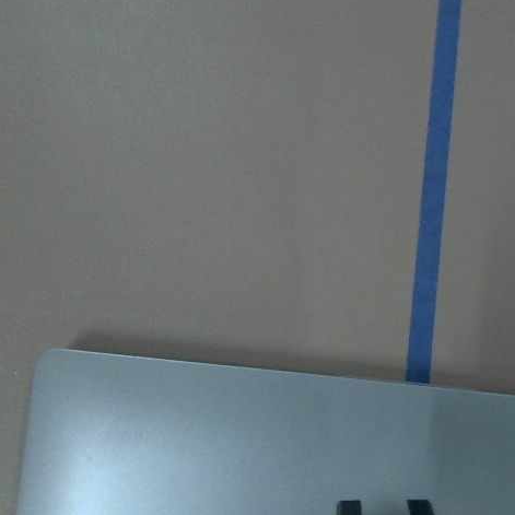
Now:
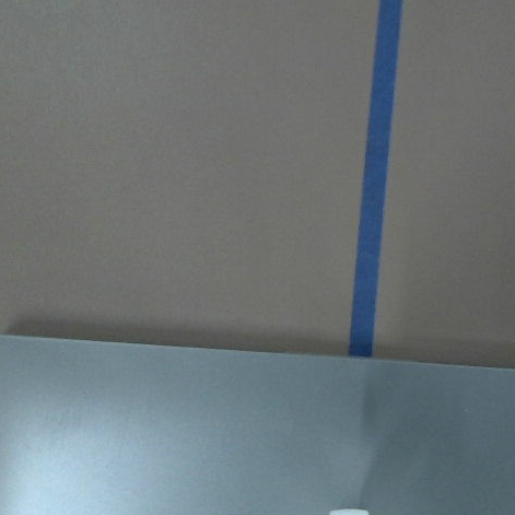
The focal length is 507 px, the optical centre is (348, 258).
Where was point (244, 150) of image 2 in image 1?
[307, 172]
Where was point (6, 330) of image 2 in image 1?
[70, 344]
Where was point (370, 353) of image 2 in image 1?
[429, 378]
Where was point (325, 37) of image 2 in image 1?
[389, 62]
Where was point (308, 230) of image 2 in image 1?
[369, 253]
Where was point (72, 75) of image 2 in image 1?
[142, 96]
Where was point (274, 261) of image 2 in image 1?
[334, 283]
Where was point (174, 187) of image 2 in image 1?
[237, 207]
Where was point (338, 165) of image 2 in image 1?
[400, 189]
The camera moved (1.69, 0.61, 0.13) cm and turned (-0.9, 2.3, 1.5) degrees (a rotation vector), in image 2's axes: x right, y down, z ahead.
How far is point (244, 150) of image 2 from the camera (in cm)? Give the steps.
Match in image 1: (307, 172)
Lens distortion: small
Corrected for the turn = (307, 172) rotated by (0.9, -2.3, -1.5) degrees = (284, 165)
Shift in x = 284 - 244 = 40 px
Pixels from centre = 284 - 348 = -64 px
Depth = (focal length * move right - pixels from centre * move ahead) / shift = (507 * 1.69 - (-64) * 0.13) / 40 = (856.83 - (-8.32)) / 40 = 865.15 / 40 = 21.6 cm
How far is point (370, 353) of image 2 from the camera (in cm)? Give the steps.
Match in image 1: (429, 378)
Lens distortion: small
Corrected for the turn = (429, 378) rotated by (0.9, -2.3, -1.5) degrees = (411, 367)
Shift in x = 411 - 370 = 41 px
Pixels from centre = 411 - 348 = 63 px
Depth = (focal length * move right - pixels from centre * move ahead) / shift = (507 * 1.69 - 63 * 0.13) / 41 = (856.83 - 8.19) / 41 = 848.64 / 41 = 20.7 cm
